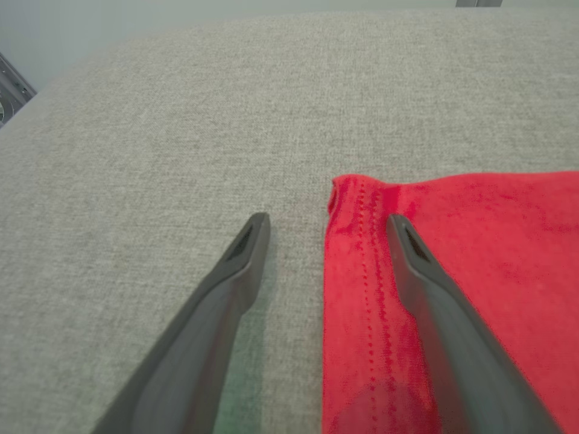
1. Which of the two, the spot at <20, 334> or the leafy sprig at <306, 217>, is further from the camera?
Not visible.
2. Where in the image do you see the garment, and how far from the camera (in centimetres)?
<537, 271>, 8 centimetres
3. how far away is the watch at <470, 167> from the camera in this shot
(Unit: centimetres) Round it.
Not visible.
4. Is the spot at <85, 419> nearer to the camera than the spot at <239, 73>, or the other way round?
The spot at <85, 419>.
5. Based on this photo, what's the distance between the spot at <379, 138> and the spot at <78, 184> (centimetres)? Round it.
14 centimetres.
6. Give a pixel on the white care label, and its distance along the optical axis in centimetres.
No white care label visible.
